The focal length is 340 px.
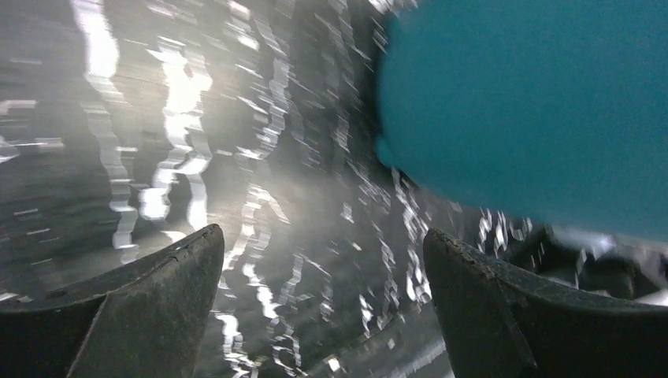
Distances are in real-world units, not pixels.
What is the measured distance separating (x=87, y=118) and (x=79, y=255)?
0.082 m

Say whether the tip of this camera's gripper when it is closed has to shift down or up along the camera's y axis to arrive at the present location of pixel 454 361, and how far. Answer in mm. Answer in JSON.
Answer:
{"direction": "down", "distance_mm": 40}

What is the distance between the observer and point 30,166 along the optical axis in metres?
0.184

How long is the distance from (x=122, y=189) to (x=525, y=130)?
0.803 ft

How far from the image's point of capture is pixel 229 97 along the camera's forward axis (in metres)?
0.241

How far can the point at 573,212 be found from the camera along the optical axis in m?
0.211

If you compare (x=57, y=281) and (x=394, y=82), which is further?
(x=394, y=82)

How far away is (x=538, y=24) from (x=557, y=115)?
0.163 ft

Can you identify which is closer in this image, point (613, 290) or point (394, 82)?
point (394, 82)

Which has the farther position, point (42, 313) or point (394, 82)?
point (394, 82)

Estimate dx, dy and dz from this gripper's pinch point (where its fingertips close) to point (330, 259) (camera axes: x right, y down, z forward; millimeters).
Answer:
(5, 43, 159)

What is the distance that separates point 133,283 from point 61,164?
15.6cm

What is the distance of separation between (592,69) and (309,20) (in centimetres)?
19.4

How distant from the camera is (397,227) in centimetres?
35.2

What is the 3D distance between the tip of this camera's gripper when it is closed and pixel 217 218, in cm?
12.4

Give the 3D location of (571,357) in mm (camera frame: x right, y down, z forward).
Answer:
(44, 29, 60)

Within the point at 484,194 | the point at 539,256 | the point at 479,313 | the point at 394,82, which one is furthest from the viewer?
the point at 539,256

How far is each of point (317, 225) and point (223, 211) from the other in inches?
3.28

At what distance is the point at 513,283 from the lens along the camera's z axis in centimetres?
8.2

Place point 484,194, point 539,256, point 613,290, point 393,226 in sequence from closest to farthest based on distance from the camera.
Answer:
point 484,194 → point 393,226 → point 613,290 → point 539,256

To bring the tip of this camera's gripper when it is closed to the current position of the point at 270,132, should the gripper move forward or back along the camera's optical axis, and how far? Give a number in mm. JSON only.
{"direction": "forward", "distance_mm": 112}

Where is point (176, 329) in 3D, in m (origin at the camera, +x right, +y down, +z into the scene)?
(-0.046, 0.042, 0.103)

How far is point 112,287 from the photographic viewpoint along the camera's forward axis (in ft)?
0.259

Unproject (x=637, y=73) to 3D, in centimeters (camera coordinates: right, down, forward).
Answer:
(13.8, -5.3, 15.0)

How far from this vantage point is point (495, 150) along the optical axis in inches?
8.56

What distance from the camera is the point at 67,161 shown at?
0.634ft

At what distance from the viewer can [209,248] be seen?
13.0 cm
